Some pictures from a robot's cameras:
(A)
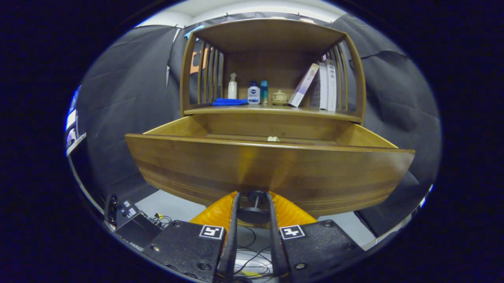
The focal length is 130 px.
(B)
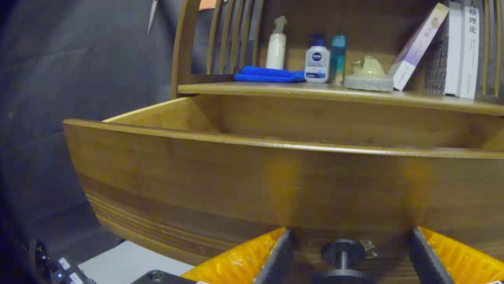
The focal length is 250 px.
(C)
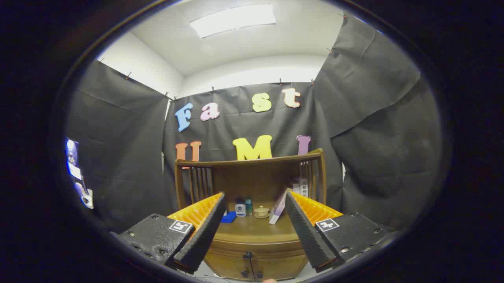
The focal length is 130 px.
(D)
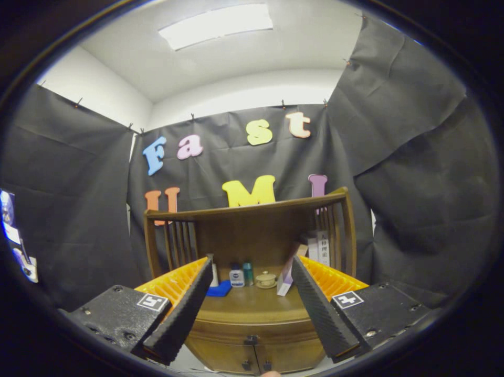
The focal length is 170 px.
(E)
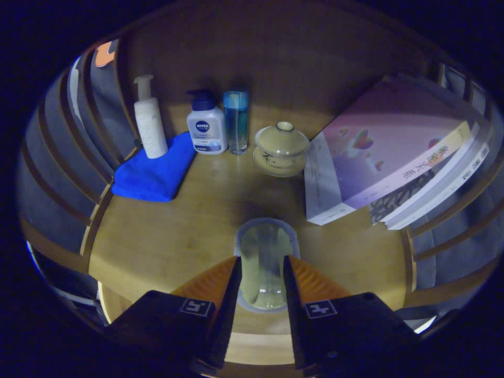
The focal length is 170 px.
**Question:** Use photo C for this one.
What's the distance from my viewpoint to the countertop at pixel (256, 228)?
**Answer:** Around 478 millimetres.

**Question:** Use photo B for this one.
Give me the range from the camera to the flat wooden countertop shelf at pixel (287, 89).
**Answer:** I'd estimate 334 millimetres.

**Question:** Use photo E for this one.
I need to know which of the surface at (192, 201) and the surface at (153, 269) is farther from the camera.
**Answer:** The more distant is the surface at (192, 201).

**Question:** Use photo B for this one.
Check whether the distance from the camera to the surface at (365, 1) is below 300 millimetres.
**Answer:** No.

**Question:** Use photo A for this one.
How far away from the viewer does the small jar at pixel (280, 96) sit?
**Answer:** Roughly 534 millimetres from the viewpoint.

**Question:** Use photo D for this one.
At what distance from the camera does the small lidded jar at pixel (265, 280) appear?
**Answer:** Close to 571 millimetres.

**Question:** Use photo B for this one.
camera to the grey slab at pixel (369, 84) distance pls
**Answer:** Roughly 307 millimetres.

